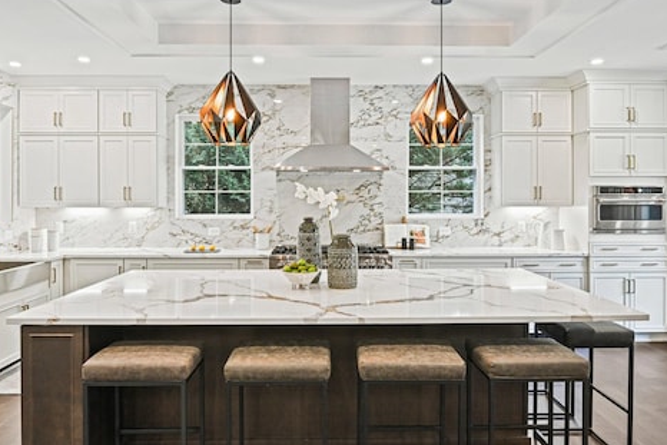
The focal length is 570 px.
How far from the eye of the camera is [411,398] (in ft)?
10.2

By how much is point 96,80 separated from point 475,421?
491cm

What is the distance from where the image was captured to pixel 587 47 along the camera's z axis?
187 inches

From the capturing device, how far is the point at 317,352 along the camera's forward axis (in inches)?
106

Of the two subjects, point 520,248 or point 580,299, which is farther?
point 520,248

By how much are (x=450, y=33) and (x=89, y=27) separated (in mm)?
2667

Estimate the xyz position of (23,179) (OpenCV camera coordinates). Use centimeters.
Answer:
(-321, -45, 591)

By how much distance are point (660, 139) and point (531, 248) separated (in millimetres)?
1657

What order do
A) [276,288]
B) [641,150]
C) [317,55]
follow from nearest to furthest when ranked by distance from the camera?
1. [276,288]
2. [317,55]
3. [641,150]

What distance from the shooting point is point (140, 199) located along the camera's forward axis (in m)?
5.95

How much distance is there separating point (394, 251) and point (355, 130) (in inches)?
57.0

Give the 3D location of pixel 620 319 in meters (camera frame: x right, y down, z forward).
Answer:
(1.31, 0.44, 2.64)

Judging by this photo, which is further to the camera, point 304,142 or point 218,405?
point 304,142

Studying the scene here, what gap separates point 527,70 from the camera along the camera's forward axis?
556 cm

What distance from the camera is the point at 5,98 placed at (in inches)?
224

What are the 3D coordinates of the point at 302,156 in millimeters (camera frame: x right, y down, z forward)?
(-278, -595, 5147)

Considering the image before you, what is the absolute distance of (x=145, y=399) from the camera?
3038 mm

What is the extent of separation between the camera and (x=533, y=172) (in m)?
5.99

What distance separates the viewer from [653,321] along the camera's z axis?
18.9ft

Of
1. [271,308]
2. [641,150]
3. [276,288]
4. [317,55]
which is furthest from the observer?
[641,150]

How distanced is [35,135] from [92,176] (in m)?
0.72

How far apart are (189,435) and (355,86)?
4306 millimetres

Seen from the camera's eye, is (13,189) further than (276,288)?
Yes
